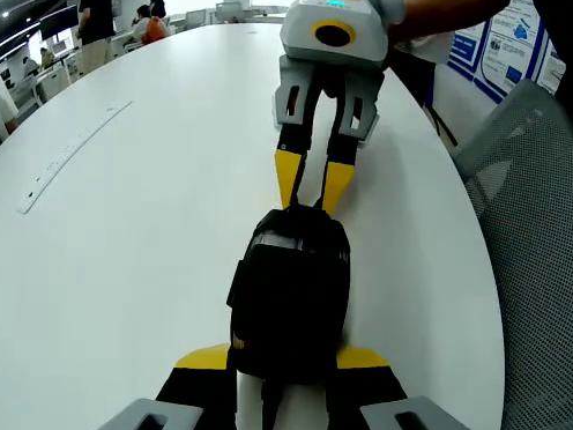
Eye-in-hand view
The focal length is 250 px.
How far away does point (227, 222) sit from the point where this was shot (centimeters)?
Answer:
20.7
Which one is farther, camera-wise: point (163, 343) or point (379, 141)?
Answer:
point (379, 141)
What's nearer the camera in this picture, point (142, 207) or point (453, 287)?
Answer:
point (453, 287)
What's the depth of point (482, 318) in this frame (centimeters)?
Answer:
14.8
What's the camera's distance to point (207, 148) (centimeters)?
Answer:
27.5
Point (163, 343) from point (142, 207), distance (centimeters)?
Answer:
13.7
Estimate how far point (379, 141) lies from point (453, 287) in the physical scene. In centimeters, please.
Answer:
20.5
